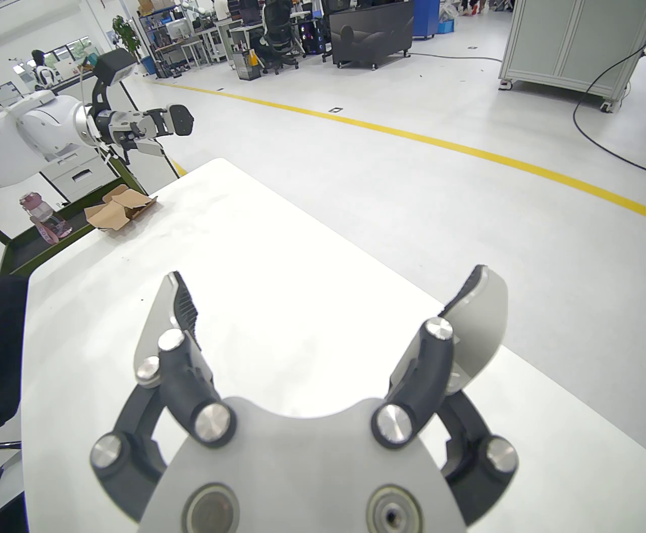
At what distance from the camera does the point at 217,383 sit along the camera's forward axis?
1.009 ft

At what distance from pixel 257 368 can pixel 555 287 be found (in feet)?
3.940

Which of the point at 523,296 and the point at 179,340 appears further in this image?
the point at 523,296

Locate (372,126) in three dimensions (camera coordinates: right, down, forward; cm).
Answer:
(47.0, -108.2, 203.1)

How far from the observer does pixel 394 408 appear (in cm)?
5.6

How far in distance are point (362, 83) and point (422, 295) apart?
10.514 ft

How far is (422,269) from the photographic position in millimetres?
1075

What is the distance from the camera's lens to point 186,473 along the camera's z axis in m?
0.048

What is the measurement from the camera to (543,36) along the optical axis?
155.4cm

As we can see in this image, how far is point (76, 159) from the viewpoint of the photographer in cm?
121.9

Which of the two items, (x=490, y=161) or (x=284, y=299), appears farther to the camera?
(x=490, y=161)

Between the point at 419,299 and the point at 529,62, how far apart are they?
2.664m

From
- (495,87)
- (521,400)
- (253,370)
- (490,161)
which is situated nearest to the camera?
(521,400)

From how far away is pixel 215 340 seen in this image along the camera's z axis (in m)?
0.348

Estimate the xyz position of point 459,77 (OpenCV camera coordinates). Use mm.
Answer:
(1548, -1913, 2485)

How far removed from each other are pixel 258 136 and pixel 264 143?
0.181 meters

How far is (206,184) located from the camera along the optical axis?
2.025ft
